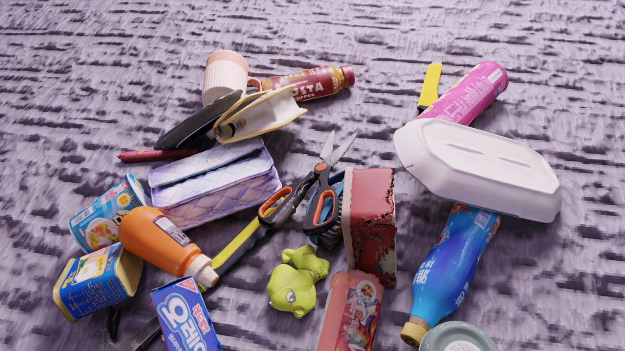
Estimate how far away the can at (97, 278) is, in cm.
60.3
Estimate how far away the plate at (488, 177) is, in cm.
63.2
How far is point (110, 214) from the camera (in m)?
0.62
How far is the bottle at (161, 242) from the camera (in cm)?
59.8
